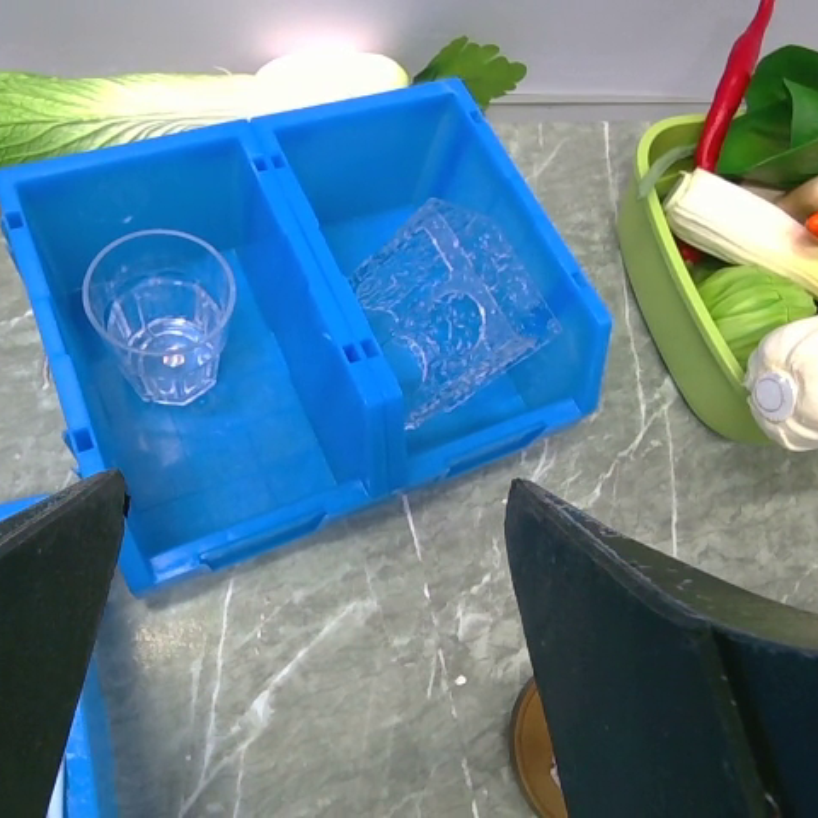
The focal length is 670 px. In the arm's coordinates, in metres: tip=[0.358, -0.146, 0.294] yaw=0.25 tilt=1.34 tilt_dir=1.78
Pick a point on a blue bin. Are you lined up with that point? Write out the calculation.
Blue bin: at (299, 442)
Going straight down, the gripper lands at: (251, 646)
Gap right in the image ≈ 0.023 m
Gap up in the image ≈ 0.130 m
Image right, in the arm's axes = (cos(yaw), sin(yaw)) = (cos(0.25), sin(0.25)) = (0.969, 0.247)
Image up, in the arm's axes = (-sin(yaw), cos(yaw)) = (-0.247, 0.969)
Move = gap right × image right + gap up × image up = 0.023 × (0.969, 0.247) + 0.130 × (-0.247, 0.969) = (-0.010, 0.132) m
New position = tip + move = (0.358, -0.146) + (-0.010, 0.132) = (0.348, -0.014) m
Length of the move = √((-0.010)² + 0.132²) = 0.132 m
Lined up (within 0.02 m)? 0.132 ≥ 0.02, so no
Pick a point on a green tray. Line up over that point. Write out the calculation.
Green tray: at (708, 375)
Going straight down, the gripper lands at: (251, 646)
Gap right in the image ≈ 0.302 m
Gap up in the image ≈ 0.181 m
Image right, in the arm's axes = (cos(yaw), sin(yaw)) = (cos(0.25), sin(0.25)) = (0.969, 0.247)
Image up, in the arm's axes = (-sin(yaw), cos(yaw)) = (-0.247, 0.969)
Move = gap right × image right + gap up × image up = 0.302 × (0.969, 0.247) + 0.181 × (-0.247, 0.969) = (0.248, 0.250) m
New position = tip + move = (0.358, -0.146) + (0.248, 0.250) = (0.606, 0.104) m
Length of the move = √(0.248² + 0.250²) = 0.352 m
Already lined up (within 0.02 m)? 0.352 ≥ 0.02, so no
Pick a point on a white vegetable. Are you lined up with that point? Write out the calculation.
White vegetable: at (817, 384)
Going straight down, the gripper lands at: (251, 646)
Gap right in the image ≈ 0.294 m
Gap up in the image ≈ 0.127 m
Image right, in the arm's axes = (cos(yaw), sin(yaw)) = (cos(0.25), sin(0.25)) = (0.969, 0.247)
Image up, in the arm's axes = (-sin(yaw), cos(yaw)) = (-0.247, 0.969)
Move = gap right × image right + gap up × image up = 0.294 × (0.969, 0.247) + 0.127 × (-0.247, 0.969) = (0.254, 0.196) m
New position = tip + move = (0.358, -0.146) + (0.254, 0.196) = (0.612, 0.050) m
Length of the move = √(0.254² + 0.196²) = 0.321 m
Lined up (within 0.02 m)? 0.321 ≥ 0.02, so no
